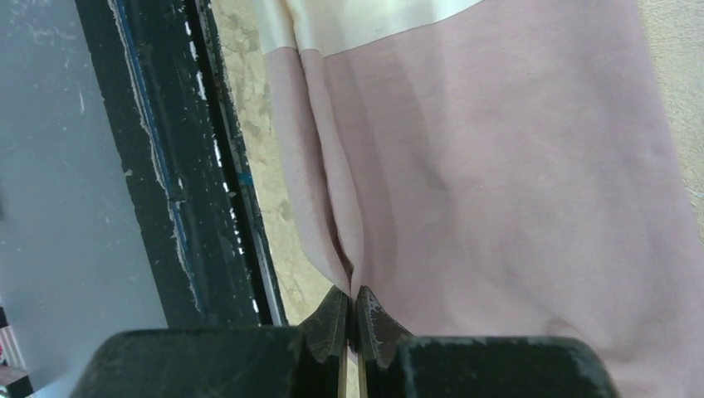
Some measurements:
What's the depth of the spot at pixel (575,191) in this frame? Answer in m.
Looks like 0.149 metres.
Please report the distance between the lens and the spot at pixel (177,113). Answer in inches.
Approximately 10.1 inches.
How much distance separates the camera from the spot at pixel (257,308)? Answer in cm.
Somewhere near 26.6 centimetres.
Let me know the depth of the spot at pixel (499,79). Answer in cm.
15.4 centimetres or so.
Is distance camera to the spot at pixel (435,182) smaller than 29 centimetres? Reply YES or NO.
YES.
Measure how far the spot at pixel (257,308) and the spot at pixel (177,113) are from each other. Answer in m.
Somewhere around 0.153 metres.
